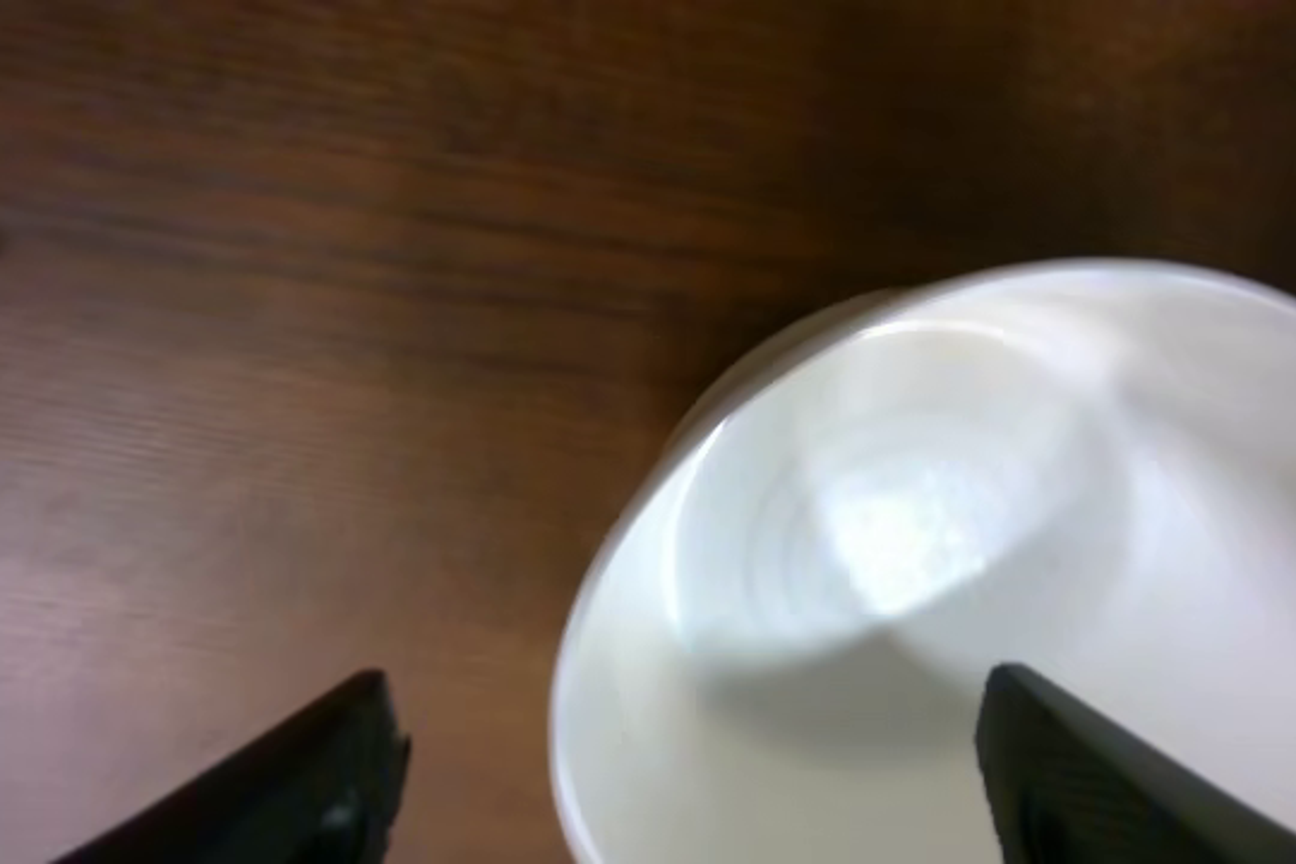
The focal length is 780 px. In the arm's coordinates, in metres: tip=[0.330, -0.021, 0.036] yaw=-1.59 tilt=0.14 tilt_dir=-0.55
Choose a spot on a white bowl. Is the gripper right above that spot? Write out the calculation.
White bowl: pixel (1083, 469)
Going straight down, the gripper lands at: (674, 543)
Offset right in the image ≈ 0.072 m
Offset up in the image ≈ 0.012 m
Image right, in the arm's axes = (cos(yaw), sin(yaw)) = (cos(-1.59), sin(-1.59)) = (-0.019, -1.000)
Image up, in the arm's axes = (-sin(yaw), cos(yaw)) = (1.000, -0.019)
Move = offset right · image right + offset up · image up = 0.072 · (-0.019, -1.000) + 0.012 · (1.000, -0.019) = (0.011, -0.072) m
New position = tip + move = (0.330, -0.021) + (0.011, -0.072) = (0.341, -0.093) m
Length of the move = √(0.011² + (-0.072)²) = 0.073 m
Lined up (within 0.02 m)? 0.073 ≥ 0.02, so no
